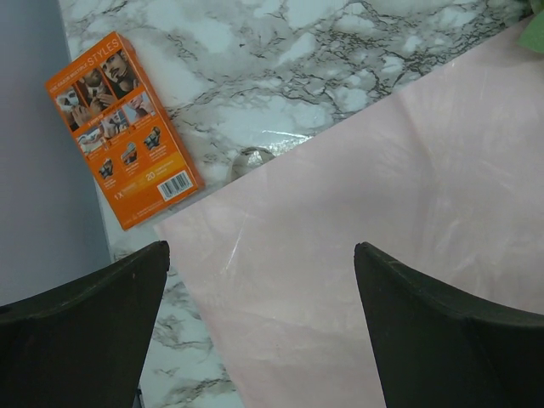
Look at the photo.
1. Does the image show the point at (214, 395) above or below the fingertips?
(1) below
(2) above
(1) below
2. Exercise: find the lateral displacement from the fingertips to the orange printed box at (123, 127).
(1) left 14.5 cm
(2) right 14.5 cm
(1) left 14.5 cm
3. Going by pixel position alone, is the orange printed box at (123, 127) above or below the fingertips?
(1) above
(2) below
(1) above
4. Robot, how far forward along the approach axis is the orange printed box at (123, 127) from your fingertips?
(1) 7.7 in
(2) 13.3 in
(1) 7.7 in
